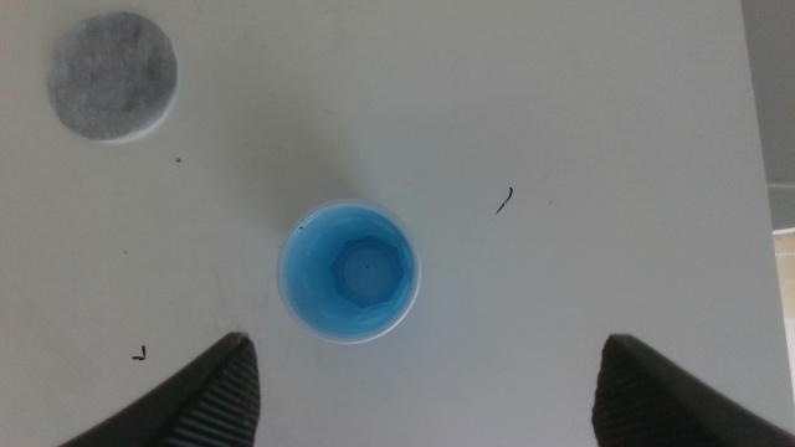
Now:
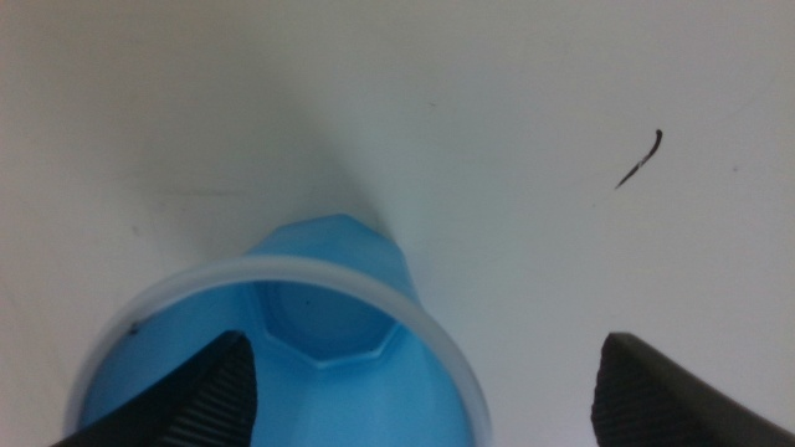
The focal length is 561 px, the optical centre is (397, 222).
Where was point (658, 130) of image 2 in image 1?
[510, 187]
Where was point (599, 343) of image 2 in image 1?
[500, 292]
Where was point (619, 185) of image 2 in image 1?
[496, 213]
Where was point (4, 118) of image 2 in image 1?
[227, 199]
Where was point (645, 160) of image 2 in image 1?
[506, 201]
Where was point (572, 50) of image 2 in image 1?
[466, 157]
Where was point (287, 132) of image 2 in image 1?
[347, 198]
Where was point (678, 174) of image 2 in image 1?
[523, 206]
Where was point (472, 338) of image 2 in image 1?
[436, 292]
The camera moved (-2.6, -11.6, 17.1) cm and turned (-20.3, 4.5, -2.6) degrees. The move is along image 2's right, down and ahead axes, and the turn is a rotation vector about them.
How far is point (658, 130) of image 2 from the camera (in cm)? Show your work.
Match in image 1: (510, 187)
Lens distortion: small
Without the rotation = (510, 187) rotated by (20.3, -4.5, 2.6) degrees = (479, -19)
Parallax in x = 479 - 658 = -179 px
Pixels from centre = 479 - 397 = 82 px
Depth = (focal length × move right - pixels from centre × move ahead) / parallax = (561 × (-2.6) - 82 × 17.1) / (-179) = (-1458.6 - 1402.2) / (-179) = -2860.8 / (-179) = 16.0 cm
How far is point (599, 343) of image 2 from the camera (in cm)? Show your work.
Match in image 1: (500, 292)
Lens distortion: small
Without the rotation = (500, 292) rotated by (20.3, -4.5, 2.6) degrees = (457, 95)
Parallax in y = 95 - 343 = -248 px
Pixels from centre = 95 - 222 = -127 px
Depth = (focal length × move down - pixels from centre × move ahead) / parallax = (561 × (-11.6) - (-127) × 17.1) / (-248) = (-6507.6 - (-2171.7)) / (-248) = -4335.9 / (-248) = 17.5 cm
